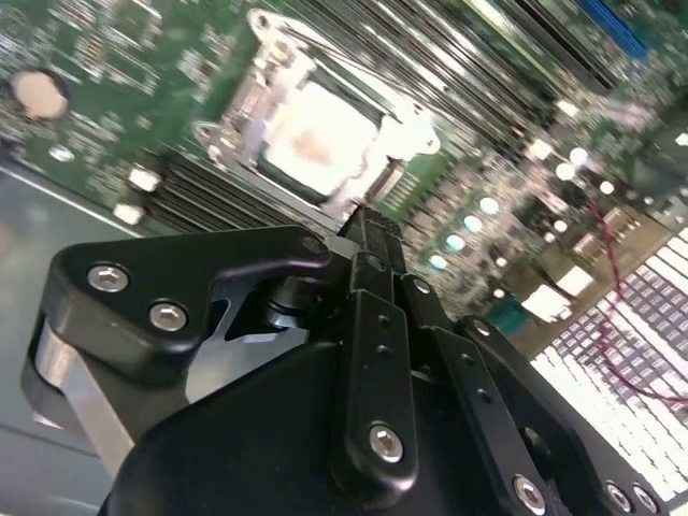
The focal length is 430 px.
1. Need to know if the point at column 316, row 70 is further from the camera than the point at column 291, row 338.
Yes
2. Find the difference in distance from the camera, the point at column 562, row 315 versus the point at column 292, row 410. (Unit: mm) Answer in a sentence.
Measured from the camera, the point at column 562, row 315 sits behind the point at column 292, row 410 by 166 mm.
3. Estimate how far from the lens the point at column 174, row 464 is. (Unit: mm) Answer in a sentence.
The distance between the camera and the point at column 174, row 464 comes out to 54 mm.
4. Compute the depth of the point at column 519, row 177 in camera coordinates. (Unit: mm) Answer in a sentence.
From the look of it, the point at column 519, row 177 is 227 mm from the camera.
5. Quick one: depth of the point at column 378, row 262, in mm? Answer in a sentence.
Seen from the camera, the point at column 378, row 262 lies at a depth of 135 mm.
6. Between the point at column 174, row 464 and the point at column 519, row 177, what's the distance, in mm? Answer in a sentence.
The actual distance between the point at column 174, row 464 and the point at column 519, row 177 is close to 219 mm.
